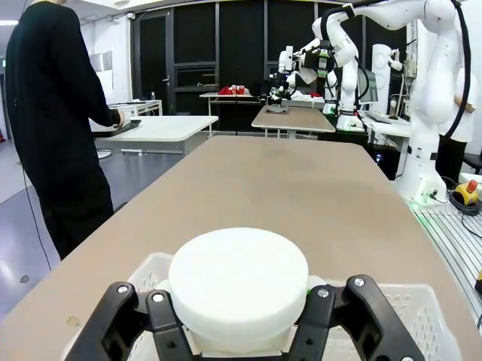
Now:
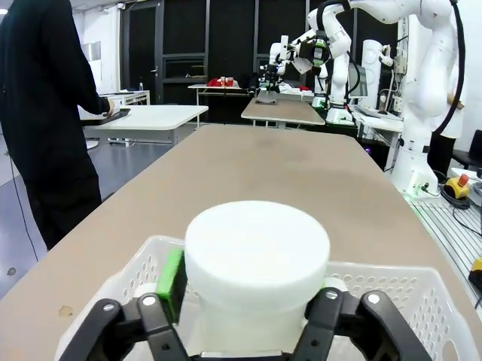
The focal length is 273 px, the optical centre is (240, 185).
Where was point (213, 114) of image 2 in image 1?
[225, 122]
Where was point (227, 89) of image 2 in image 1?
[239, 97]
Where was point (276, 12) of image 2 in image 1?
[284, 19]
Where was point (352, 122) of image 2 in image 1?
[363, 129]
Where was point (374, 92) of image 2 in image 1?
[385, 96]
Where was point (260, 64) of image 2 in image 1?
[270, 71]
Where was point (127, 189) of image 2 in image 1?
[135, 203]
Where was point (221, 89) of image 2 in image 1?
[233, 98]
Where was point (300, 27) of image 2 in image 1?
[310, 33]
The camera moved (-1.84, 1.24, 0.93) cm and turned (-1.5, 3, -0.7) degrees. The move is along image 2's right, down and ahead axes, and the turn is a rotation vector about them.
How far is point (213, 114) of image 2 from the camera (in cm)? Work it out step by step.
Match in image 1: (225, 122)
Lens distortion: small
With the camera's turn undone = (225, 122) rotated by (1.5, -3, 0.7) degrees = (211, 114)
Disparity in x = 211 - 213 = -2 px, too small to triangulate
Estimated depth: about 472.6 cm
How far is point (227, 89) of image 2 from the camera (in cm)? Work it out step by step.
Match in image 1: (239, 97)
Lens distortion: small
With the camera's turn undone = (239, 97) rotated by (1.5, -3, 0.7) degrees = (226, 89)
Disparity in x = 226 - 227 = -1 px, too small to triangulate
Estimated depth: about 416.8 cm
